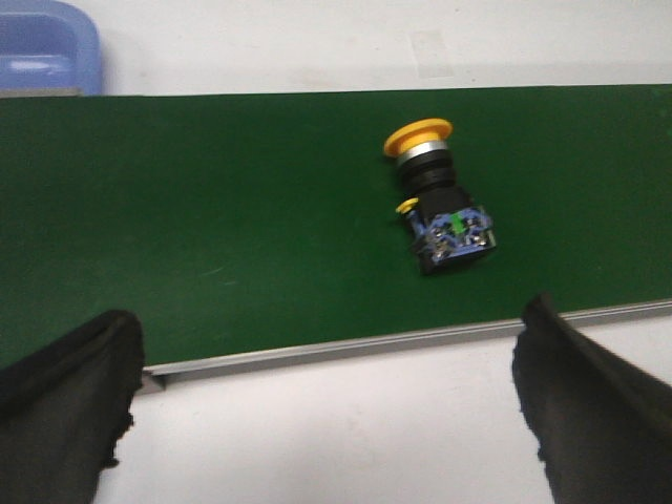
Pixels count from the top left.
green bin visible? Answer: no
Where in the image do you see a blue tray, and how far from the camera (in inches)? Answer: (42, 47), 14.1 inches
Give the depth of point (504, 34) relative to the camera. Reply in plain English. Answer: The camera is separated from point (504, 34) by 17.8 inches.
